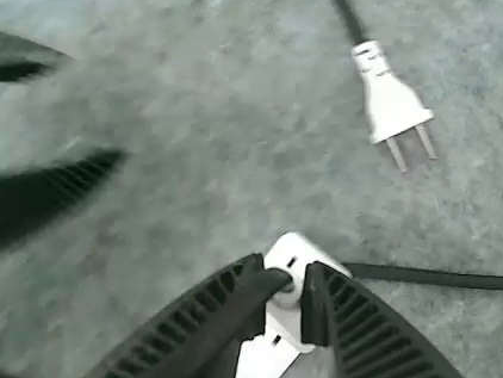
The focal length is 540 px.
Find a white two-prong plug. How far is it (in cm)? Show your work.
Pixel: (396, 111)
Endpoints: (366, 110), (418, 98)
Size in the image = √((418 - 366)² + (110 - 98)²) = 53 px
True size ≈ 2.0 cm
Distance = focal length · true size / size in the image = 540 · 2.0 / 53 = 20.4 cm
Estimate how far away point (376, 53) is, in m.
0.213
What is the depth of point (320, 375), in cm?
21.0
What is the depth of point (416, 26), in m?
0.220
